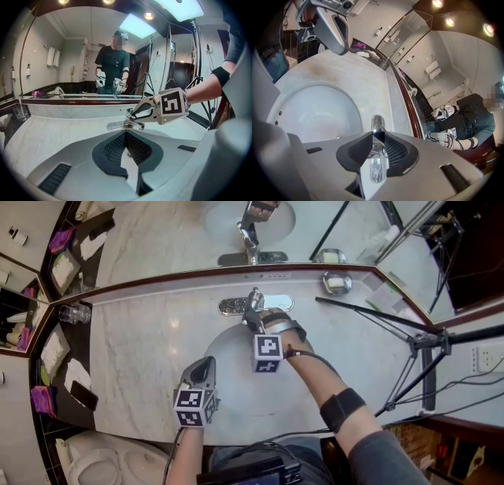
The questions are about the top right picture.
3D distance between the spot at (422,96) and the spot at (367,117)	177.5cm
camera range to the spot at (395,61)	109.4cm
nearer the camera, the spot at (354,113) or the spot at (408,99)	the spot at (354,113)
